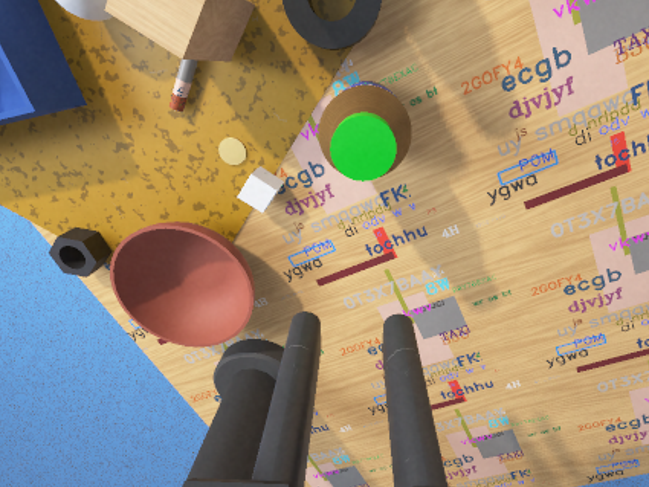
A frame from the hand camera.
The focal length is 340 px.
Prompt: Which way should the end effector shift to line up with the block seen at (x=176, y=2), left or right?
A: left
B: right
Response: A: left

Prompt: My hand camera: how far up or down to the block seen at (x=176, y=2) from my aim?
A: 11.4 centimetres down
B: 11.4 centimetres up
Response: B: 11.4 centimetres up

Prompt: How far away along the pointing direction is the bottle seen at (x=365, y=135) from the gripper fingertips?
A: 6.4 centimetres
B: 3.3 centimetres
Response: A: 6.4 centimetres

